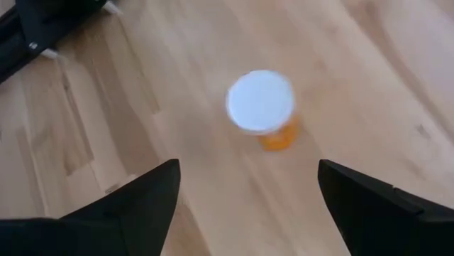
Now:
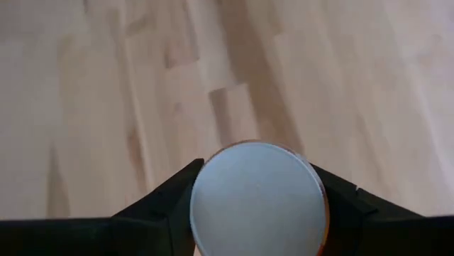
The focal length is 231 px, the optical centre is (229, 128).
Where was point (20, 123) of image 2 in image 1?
out of view
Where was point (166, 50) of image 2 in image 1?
[65, 156]
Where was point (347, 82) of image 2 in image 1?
[233, 145]
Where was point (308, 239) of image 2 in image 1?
moved
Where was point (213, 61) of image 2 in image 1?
[105, 157]
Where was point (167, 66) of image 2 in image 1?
[67, 173]
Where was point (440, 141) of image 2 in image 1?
hidden
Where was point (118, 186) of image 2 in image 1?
out of view
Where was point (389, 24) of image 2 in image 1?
[264, 67]
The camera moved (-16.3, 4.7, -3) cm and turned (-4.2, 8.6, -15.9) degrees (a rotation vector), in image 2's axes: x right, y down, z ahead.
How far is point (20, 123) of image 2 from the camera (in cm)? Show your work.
Same point in image 1: out of view, so can't triangulate
Depth by eye: about 27.5 cm
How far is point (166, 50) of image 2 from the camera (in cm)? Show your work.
Same point in image 1: (65, 156)
Lens distortion: small
Without the rotation = (65, 156) rotated by (4.2, -8.6, 15.9) degrees = (7, 84)
Shift in x = 7 - 166 = -159 px
Pixels from centre = 7 - 229 = -222 px
Depth = (focal length * move right - pixels from centre * move ahead) / shift = (231 * (-16.3) - (-222) * (-3)) / (-159) = (-3765.3 - 666) / (-159) = -4431.3 / (-159) = 27.9 cm
